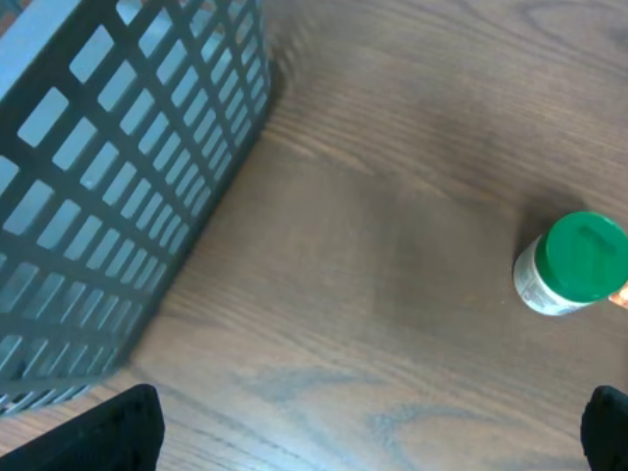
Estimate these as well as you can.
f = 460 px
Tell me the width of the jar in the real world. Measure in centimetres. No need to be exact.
That'd be about 6 cm.
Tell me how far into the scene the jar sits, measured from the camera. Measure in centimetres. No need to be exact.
Estimated at 33 cm.
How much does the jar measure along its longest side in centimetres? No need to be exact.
I'd put the jar at 10 cm.
